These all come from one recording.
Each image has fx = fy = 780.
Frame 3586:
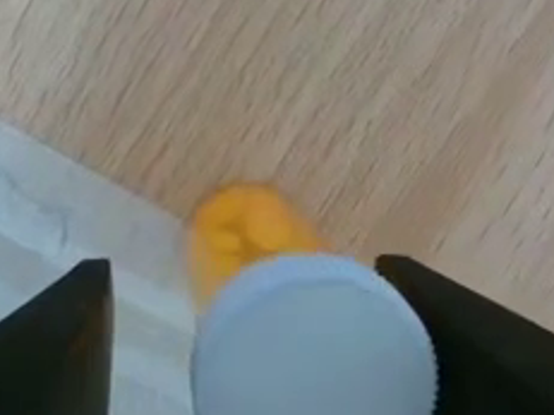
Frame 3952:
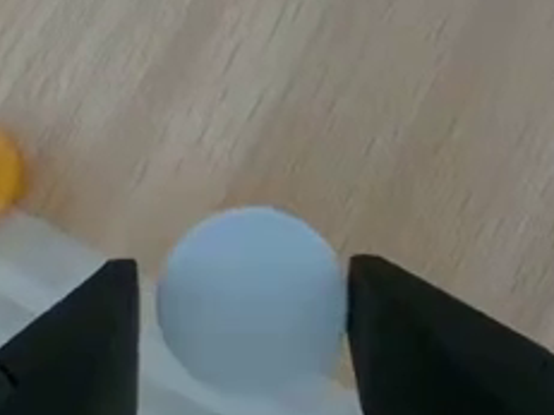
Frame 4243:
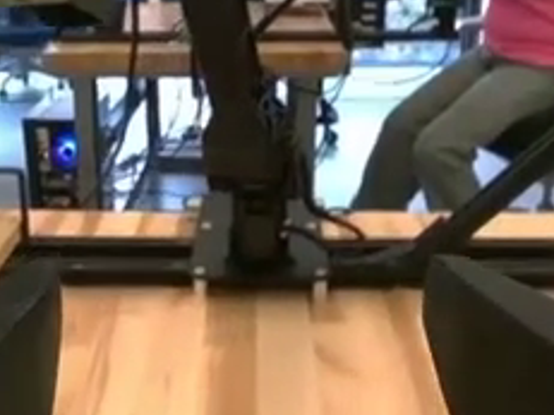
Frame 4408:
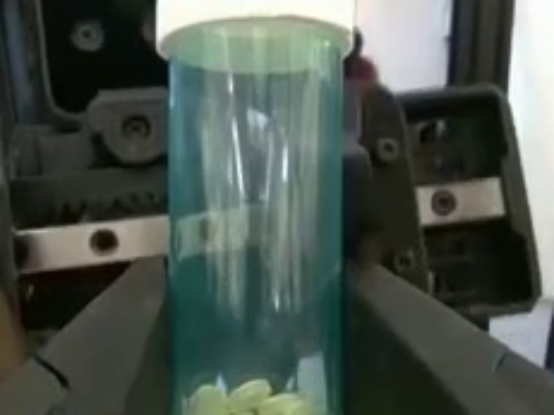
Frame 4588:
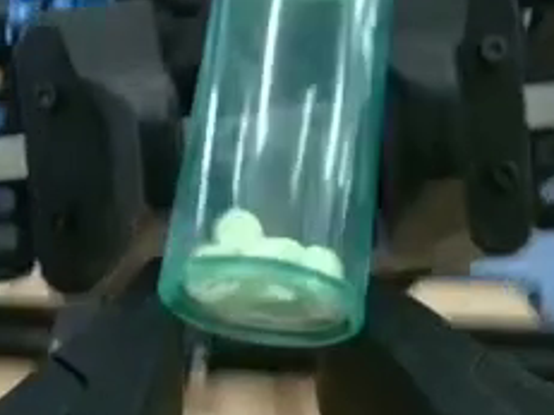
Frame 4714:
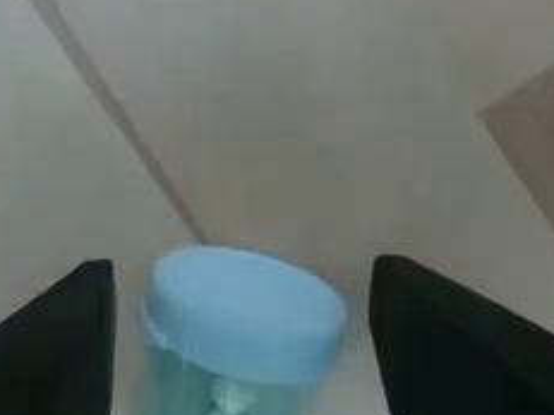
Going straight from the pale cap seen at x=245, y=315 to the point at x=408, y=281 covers 21 mm.
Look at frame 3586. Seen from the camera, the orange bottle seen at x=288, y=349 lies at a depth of 80 mm.
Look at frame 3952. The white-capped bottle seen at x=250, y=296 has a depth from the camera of 102 mm.
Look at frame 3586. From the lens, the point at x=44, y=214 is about 132 mm away.
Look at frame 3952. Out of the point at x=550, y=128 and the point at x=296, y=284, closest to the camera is the point at x=296, y=284.
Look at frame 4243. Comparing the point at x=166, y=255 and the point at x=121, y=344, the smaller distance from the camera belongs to the point at x=121, y=344.
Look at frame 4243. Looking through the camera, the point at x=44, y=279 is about 95 mm away.
